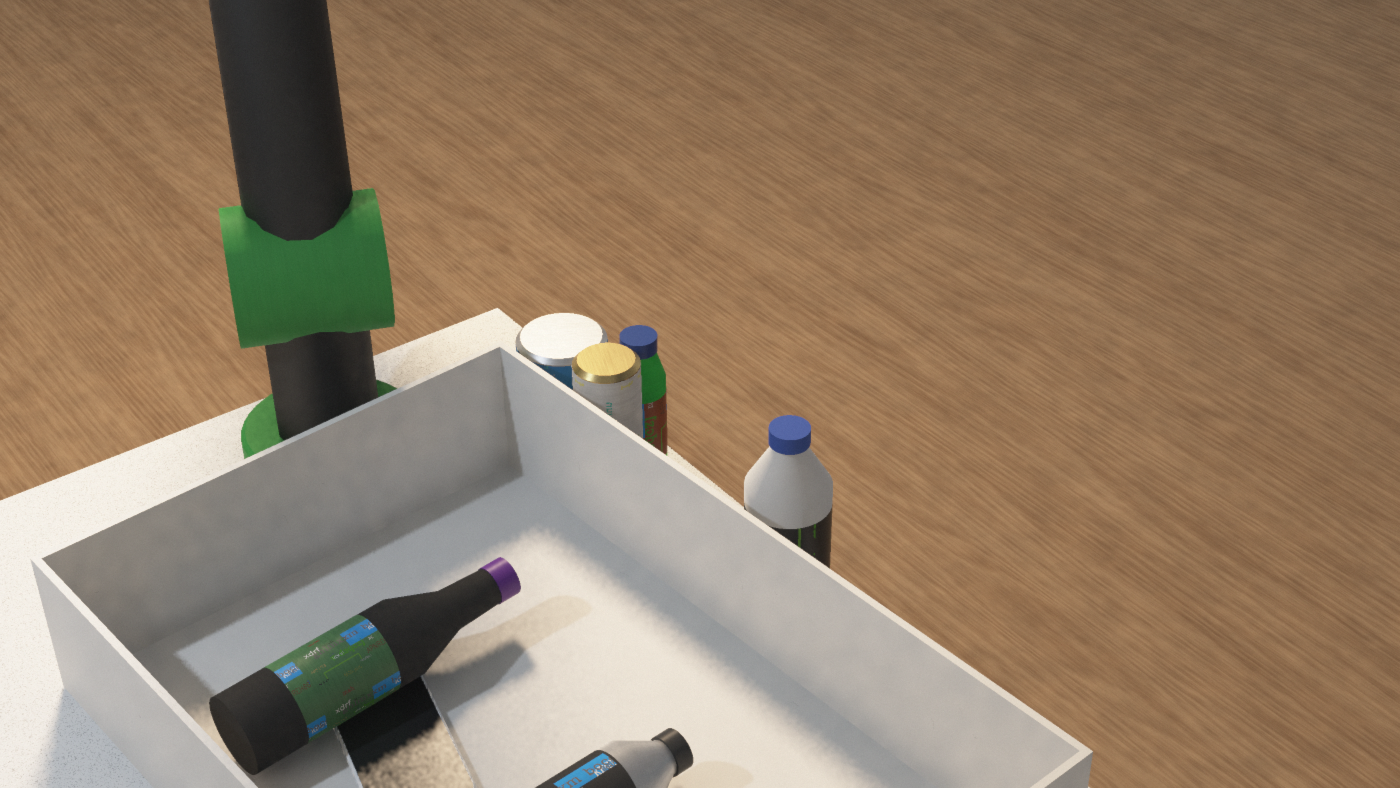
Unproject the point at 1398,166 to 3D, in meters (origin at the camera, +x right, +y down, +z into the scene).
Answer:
(1.353, -0.441, 3.871)

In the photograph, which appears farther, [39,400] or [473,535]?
[39,400]

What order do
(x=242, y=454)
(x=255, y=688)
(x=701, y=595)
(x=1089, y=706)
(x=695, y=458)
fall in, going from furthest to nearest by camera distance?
(x=695, y=458), (x=1089, y=706), (x=242, y=454), (x=701, y=595), (x=255, y=688)

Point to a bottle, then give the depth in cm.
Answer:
(350,667), 136.0 cm

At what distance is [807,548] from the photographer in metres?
1.435

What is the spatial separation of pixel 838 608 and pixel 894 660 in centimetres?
5.4

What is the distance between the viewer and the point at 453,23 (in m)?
4.437

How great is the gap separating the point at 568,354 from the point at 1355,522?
178.4cm

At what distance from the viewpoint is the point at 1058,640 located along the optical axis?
2776 millimetres

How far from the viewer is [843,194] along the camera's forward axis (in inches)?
149.57

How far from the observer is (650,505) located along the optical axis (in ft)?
4.889

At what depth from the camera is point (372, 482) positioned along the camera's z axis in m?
1.545

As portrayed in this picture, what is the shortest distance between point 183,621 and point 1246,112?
3073mm

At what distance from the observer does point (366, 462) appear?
1532mm

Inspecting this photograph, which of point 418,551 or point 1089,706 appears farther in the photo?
point 1089,706

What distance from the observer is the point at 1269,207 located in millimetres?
3747

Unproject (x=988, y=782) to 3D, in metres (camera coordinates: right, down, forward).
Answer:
(0.187, 0.252, 1.296)

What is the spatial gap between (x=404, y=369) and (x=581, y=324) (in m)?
0.221
